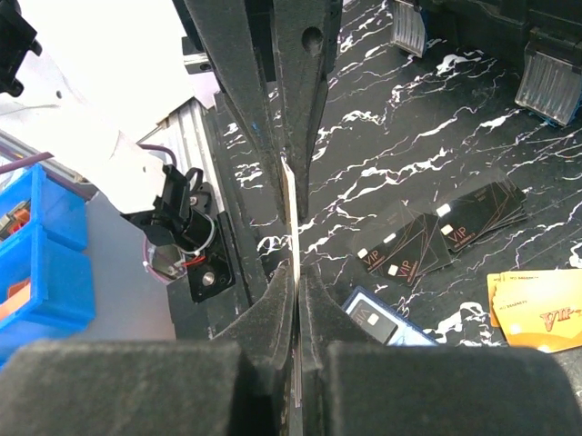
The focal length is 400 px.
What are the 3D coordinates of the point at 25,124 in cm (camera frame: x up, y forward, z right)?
(8.0, 34.4, -22.8)

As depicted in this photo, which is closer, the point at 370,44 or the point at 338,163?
the point at 338,163

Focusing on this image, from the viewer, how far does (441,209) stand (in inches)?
17.58

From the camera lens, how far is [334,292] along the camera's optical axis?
1.543 feet

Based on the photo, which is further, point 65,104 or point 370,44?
point 370,44

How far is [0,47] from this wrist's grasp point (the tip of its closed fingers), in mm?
308

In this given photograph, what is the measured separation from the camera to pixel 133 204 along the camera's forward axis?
1.526 feet

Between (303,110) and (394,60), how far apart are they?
0.499 metres

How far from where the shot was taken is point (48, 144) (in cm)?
37.3

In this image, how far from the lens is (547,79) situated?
0.405 meters

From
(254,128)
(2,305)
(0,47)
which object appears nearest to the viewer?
(254,128)

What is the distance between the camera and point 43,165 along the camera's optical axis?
2.390ft

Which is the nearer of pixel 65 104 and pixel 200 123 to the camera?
pixel 65 104

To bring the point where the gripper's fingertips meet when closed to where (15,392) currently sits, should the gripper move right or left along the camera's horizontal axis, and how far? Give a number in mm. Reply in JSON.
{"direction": "left", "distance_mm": 24}

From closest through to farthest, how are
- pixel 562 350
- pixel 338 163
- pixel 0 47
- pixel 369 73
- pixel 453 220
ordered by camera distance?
pixel 0 47, pixel 562 350, pixel 453 220, pixel 338 163, pixel 369 73

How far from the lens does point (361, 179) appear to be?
0.523 m

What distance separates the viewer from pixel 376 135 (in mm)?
544

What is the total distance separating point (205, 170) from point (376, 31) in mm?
366

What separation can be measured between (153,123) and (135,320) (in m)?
0.401

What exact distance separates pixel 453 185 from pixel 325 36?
36.3 centimetres

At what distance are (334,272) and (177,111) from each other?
0.510 meters

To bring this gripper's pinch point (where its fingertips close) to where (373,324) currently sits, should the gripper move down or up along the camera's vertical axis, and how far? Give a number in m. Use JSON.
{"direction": "down", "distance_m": 0.094}

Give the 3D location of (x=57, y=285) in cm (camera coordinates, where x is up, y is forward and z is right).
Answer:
(-10.4, 60.7, -35.6)

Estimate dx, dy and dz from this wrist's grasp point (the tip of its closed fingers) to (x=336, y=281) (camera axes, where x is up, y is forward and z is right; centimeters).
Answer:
(-5.6, 32.7, 5.2)

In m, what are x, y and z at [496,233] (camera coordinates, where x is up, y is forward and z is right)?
(-0.017, 0.413, 0.220)

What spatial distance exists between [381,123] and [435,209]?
0.536ft

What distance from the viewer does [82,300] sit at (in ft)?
2.098
